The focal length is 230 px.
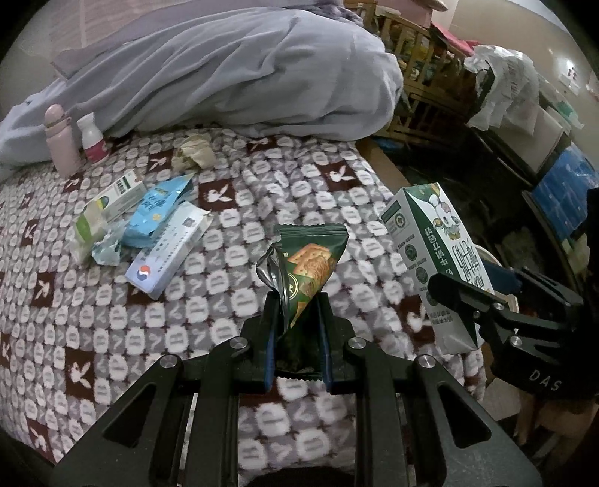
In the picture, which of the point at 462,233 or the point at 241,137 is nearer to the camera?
the point at 462,233

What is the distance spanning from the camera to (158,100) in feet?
0.91

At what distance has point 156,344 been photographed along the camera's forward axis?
0.571 feet

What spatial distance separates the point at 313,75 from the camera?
10.23 inches

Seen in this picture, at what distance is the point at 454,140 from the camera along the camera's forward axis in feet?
3.00

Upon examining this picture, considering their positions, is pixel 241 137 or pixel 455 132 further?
pixel 455 132

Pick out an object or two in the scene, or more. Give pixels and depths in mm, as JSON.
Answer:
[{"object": "patterned blanket", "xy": [112, 318], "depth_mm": 179}]

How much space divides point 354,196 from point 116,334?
33.2 centimetres

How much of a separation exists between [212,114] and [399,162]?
3.628ft

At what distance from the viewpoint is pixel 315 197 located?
0.29 m

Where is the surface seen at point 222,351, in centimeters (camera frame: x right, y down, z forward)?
(-2.6, 3.8, 7.2)

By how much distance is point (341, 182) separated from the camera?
308 millimetres

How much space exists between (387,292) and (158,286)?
234mm

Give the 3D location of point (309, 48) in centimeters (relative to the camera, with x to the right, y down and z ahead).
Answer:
(1.8, -27.2, 23.4)

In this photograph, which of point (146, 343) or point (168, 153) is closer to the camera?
point (146, 343)

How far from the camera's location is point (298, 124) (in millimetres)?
339

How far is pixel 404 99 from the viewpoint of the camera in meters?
0.41

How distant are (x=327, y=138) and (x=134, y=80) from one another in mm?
364
